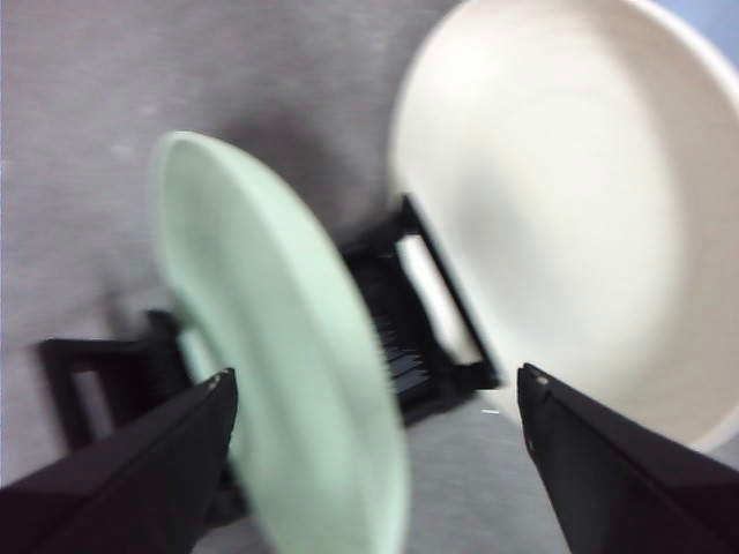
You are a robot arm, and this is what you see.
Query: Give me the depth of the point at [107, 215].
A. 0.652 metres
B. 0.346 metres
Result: B
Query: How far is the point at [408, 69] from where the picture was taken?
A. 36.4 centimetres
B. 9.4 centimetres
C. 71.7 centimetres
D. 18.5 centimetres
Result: A
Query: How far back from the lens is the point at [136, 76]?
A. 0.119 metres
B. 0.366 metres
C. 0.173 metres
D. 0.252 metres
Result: B
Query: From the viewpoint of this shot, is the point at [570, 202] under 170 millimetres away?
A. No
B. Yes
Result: A
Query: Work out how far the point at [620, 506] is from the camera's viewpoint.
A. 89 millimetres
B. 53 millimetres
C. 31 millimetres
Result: A
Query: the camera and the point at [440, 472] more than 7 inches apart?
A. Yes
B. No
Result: A
